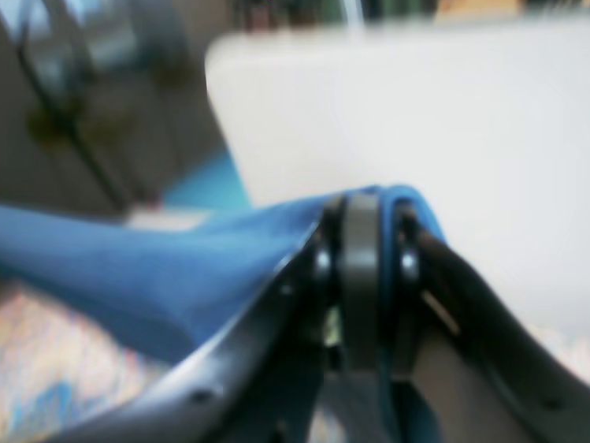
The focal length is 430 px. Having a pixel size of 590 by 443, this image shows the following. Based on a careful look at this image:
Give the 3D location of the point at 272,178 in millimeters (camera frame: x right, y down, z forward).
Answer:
(-29, -64, 671)

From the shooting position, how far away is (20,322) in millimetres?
950

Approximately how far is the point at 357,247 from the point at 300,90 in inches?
18.96

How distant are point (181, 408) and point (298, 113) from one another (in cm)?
53.6

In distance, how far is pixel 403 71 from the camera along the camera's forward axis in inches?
18.12

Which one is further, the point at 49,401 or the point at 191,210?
the point at 191,210

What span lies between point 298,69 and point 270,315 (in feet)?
1.621

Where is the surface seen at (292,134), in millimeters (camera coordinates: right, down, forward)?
(0, -116, 596)

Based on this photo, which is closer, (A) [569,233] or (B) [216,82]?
(A) [569,233]

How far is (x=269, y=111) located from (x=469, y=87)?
0.264 metres

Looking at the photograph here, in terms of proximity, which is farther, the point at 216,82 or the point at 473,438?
the point at 216,82

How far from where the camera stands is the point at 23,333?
3.030ft

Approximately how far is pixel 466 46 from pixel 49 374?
83.0 cm

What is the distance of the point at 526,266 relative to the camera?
52.9 cm

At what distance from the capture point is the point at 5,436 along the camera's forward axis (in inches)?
28.58

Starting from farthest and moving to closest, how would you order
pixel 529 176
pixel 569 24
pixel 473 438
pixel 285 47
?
pixel 285 47, pixel 529 176, pixel 569 24, pixel 473 438

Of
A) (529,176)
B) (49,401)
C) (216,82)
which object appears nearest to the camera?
(529,176)

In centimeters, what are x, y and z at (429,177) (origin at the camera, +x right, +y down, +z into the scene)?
(16.9, -5.5, 52.2)

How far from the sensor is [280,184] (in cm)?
67.1

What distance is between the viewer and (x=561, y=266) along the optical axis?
0.502 metres

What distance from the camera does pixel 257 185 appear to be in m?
0.700

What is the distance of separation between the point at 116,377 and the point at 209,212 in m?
0.472

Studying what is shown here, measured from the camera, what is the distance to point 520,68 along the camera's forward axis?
0.396 meters
